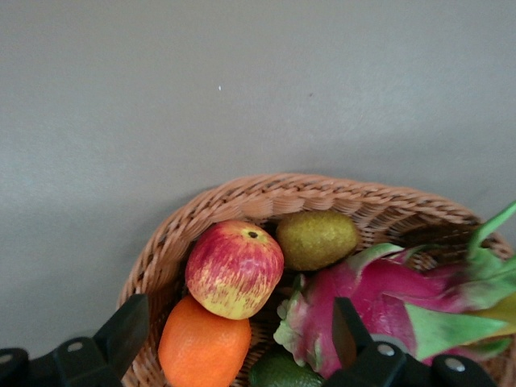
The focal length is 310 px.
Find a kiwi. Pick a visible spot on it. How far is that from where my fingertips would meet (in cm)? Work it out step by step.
Where the fingertips would meet: pixel (240, 315), depth ≈ 16.4 cm
Kiwi: pixel (318, 239), depth ≈ 23.9 cm
Ahead = object depth - fingertip depth = 23.9 - 16.4 = 7.5 cm
Right of the fingertips ≈ 5.4 cm
Down from the fingertips ≈ -3.0 cm
Distance = sqrt(ahead^2 + right^2 + down^2) = sqrt(7.5^2 + 5.4^2 + (-3.0)^2) = 9.7 cm
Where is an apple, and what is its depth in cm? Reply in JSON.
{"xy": [235, 269], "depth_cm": 21.2}
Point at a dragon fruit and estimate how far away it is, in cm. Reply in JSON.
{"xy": [386, 302], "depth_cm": 21.0}
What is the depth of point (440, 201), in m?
0.243
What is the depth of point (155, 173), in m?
0.280
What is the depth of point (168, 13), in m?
0.266
